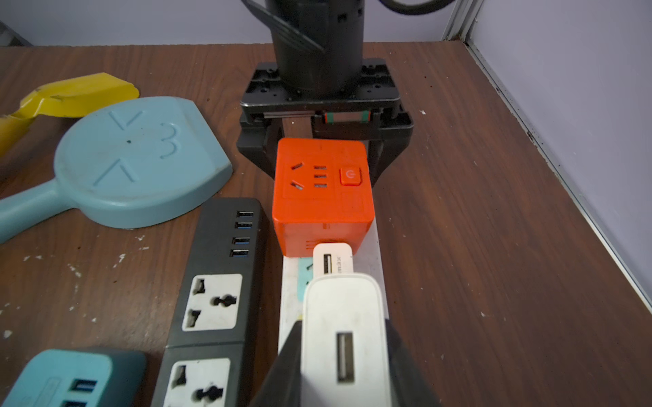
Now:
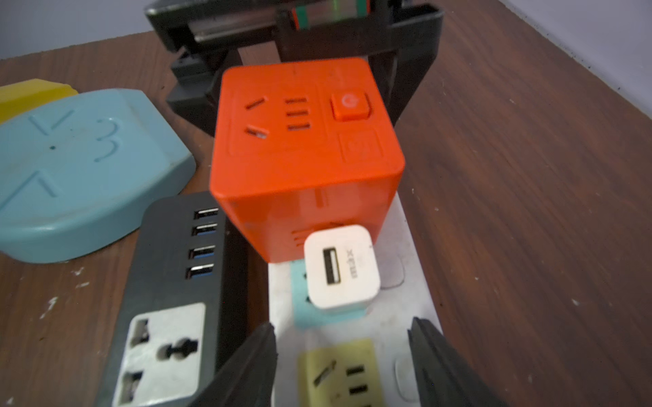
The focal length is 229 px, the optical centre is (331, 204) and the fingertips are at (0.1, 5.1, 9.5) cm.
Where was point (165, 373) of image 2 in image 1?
[215, 313]
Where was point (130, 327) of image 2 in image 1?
[192, 282]
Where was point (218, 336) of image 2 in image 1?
[250, 297]
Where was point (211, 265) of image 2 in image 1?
[246, 250]
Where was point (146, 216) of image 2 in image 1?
[202, 208]
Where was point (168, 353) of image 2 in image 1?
[217, 302]
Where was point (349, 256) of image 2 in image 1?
[338, 260]
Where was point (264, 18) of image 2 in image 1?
[307, 113]
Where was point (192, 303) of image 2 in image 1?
[234, 273]
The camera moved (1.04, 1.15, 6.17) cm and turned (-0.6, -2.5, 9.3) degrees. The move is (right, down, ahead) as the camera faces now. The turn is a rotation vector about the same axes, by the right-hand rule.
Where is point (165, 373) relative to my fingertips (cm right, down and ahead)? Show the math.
Match in image 1: (215, 313)
Lens distortion: small
Without the rotation = (215, 313) rotated by (0.6, 2.5, -9.3) degrees = (246, 324)
Parallax in x = 246 − 165 = 81 px
Pixels from centre = 246 − 331 = -85 px
Depth = (focal length × move right − pixels from centre × move ahead) / parallax = (229 × 1.04 − (-85) × 6.17) / 81 = (238.16 − (-524.45)) / 81 = 762.61 / 81 = 9.4 cm
Right of the camera ≈ -6.9 cm
Down from the camera ≈ 6.5 cm
From the fingertips = (right, down, depth) − fingertips = (-6.9, 6.5, 9.4) − (0.1, 5.1, 9.5) = (-7.0, 1.4, -0.1) cm
Between the fingers? no
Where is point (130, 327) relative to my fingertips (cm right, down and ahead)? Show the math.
Match in image 1: (192, 282)
Lens distortion: small
Without the rotation = (192, 282) rotated by (0.6, 2.5, -9.3) degrees = (219, 298)
Parallax in x = 219 − 130 = 89 px
Pixels from centre = 219 − 331 = -112 px
Depth = (focal length × move right − pixels from centre × move ahead) / parallax = (229 × 1.04 − (-112) × 6.17) / 89 = (238.16 − (-691.04)) / 89 = 929.2 / 89 = 10.4 cm
Right of the camera ≈ -9.2 cm
Down from the camera ≈ 5.2 cm
From the fingertips = (right, down, depth) − fingertips = (-9.2, 5.2, 10.4) − (0.1, 5.1, 9.5) = (-9.3, 0.1, 0.9) cm
Between the fingers? no
